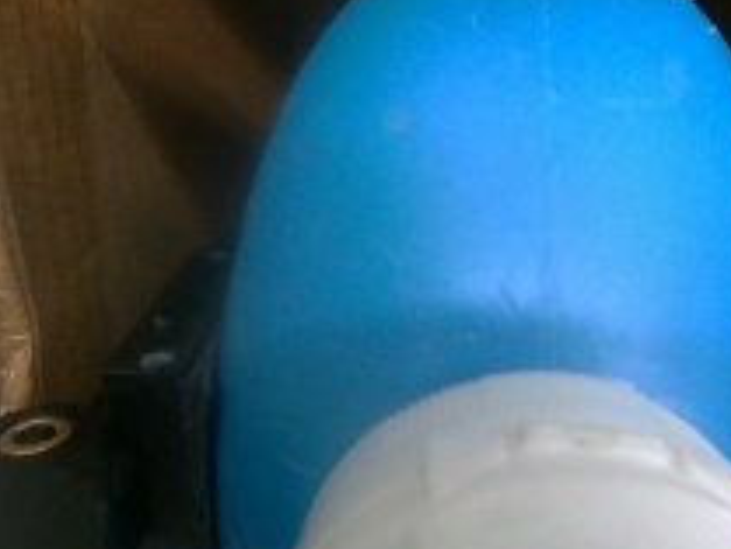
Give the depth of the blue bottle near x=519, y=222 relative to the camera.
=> 66mm
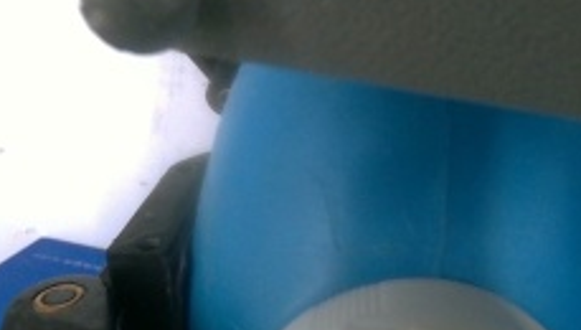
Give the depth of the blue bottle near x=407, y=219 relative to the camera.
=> 65mm
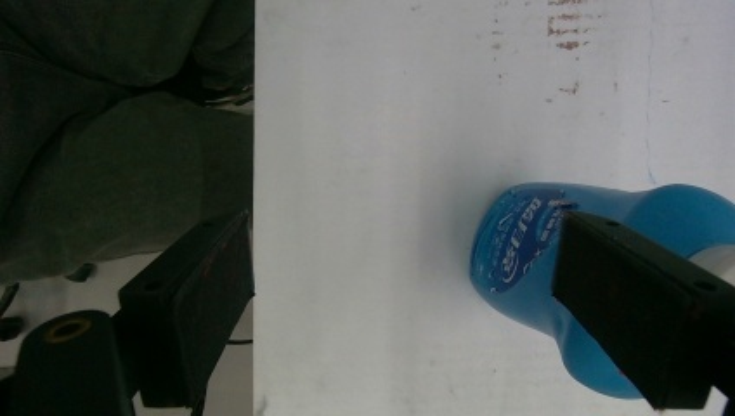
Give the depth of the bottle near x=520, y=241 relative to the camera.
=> 207mm
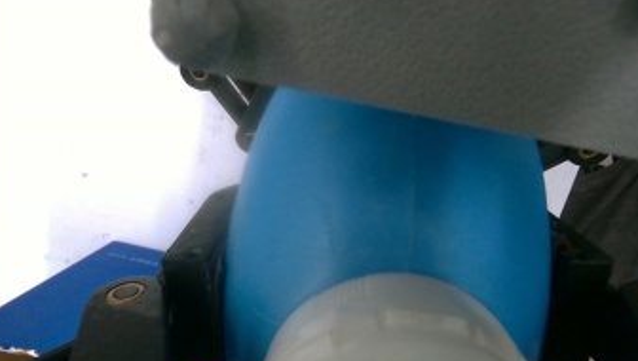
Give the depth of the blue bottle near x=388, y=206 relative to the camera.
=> 64mm
